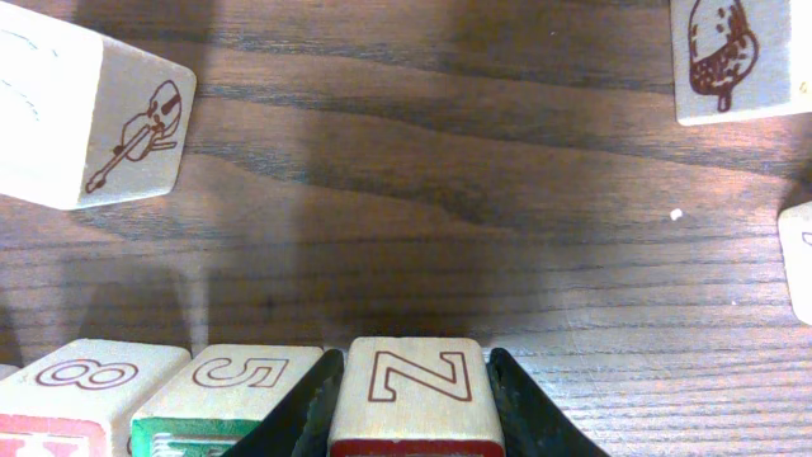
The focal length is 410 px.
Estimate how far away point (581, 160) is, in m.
0.10
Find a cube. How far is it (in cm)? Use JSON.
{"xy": [97, 97], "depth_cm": 6.6}
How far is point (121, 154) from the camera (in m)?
0.08
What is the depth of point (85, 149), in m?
0.07
